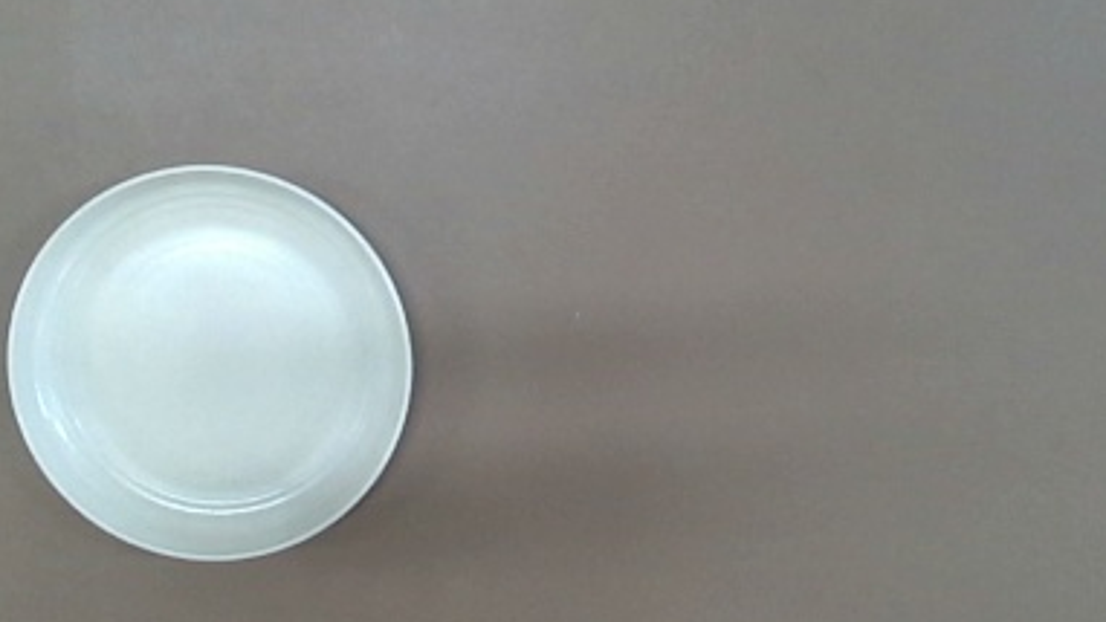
Q1. Distance of the beige plate at (212, 363) from the lens? [centimeters] Number only.
A1. 57.1

Q2. How much is the width of the beige plate at (212, 363)? [centimeters] Number only.
A2. 19.9

